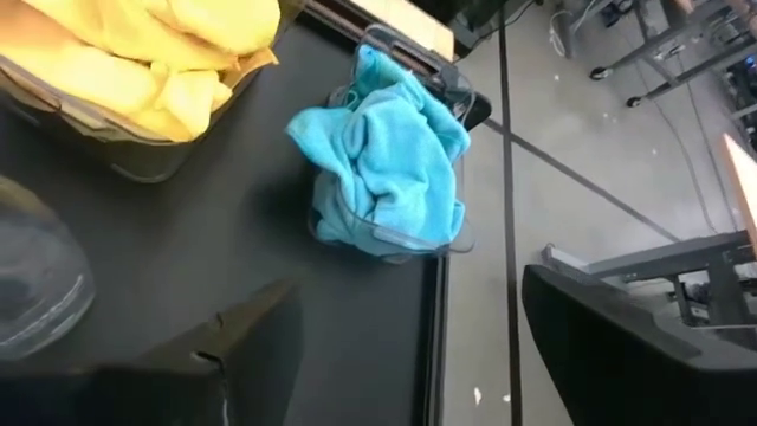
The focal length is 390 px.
**Moving sideways at a steady speed, the yellow cloth seen at (163,95) would exit the picture slowest by heading which way, right or left?**
Right

**If this image were projected onto a see-through screen, is the yellow cloth seen at (163,95) on the right or left for viewers on the projector's side?**
Left

